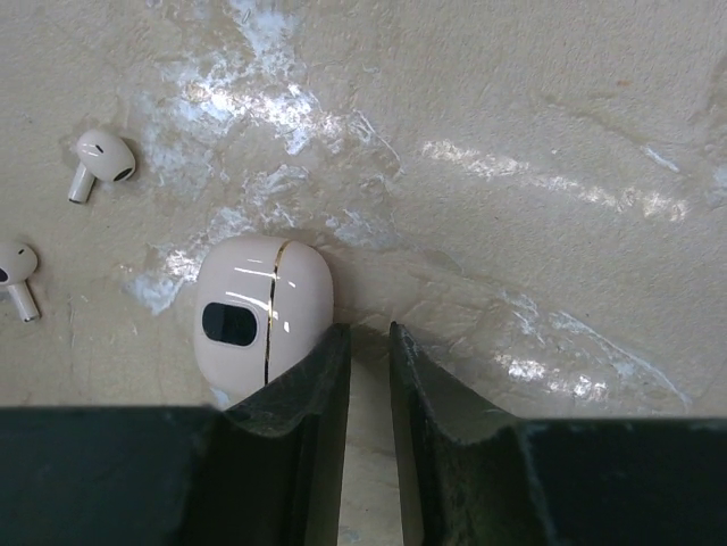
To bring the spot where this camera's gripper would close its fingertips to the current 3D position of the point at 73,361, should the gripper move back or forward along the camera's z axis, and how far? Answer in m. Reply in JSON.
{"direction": "forward", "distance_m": 0.027}

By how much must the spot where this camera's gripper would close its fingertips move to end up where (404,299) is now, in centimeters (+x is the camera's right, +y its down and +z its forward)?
(1.2, -1.1, 0.1)

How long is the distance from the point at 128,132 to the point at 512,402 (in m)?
0.164

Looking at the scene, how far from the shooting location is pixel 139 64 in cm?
15.5

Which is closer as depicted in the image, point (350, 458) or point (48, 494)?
point (48, 494)

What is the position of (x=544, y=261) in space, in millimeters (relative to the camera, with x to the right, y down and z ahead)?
(54, -6, 141)

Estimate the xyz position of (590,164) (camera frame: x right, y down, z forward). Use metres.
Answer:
(0.066, -0.035, 0.135)

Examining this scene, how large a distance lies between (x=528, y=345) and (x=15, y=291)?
7.52 inches

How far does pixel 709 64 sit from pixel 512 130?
56 millimetres

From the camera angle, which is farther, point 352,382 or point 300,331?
point 352,382

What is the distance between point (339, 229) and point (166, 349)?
82mm

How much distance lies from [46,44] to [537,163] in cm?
17.7

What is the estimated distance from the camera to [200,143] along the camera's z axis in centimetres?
15.5

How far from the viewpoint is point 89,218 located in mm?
166

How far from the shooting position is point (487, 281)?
145mm

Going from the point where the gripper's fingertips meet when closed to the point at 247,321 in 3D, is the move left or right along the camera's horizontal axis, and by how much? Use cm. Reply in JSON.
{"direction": "left", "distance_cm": 3.6}

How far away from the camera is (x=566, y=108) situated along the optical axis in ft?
0.439

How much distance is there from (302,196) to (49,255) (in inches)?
4.15

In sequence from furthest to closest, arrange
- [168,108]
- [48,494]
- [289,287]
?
1. [168,108]
2. [289,287]
3. [48,494]

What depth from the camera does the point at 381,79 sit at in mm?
142

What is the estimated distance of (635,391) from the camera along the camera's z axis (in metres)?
0.142

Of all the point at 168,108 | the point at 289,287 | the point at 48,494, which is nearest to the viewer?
the point at 48,494

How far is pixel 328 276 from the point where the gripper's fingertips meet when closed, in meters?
0.024

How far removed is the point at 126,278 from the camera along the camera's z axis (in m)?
0.167

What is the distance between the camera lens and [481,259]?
0.473 ft

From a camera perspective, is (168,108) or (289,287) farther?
(168,108)

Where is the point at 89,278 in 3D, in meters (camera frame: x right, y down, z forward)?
(-0.109, -0.001, 0.170)
